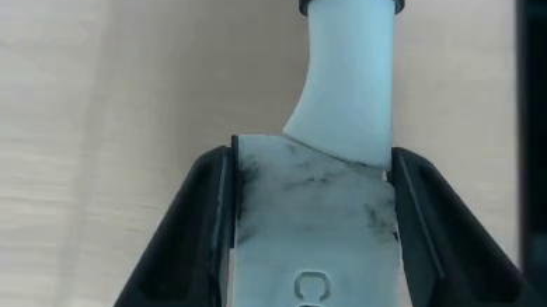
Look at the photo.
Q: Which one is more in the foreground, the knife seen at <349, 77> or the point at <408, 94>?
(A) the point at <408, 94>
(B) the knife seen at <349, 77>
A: (B)
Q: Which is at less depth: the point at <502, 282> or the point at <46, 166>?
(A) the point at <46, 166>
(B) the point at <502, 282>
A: (B)
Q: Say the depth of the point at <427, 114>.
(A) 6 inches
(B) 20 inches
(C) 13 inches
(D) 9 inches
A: (D)
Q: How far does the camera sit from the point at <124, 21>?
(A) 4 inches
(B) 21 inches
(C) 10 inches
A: (C)
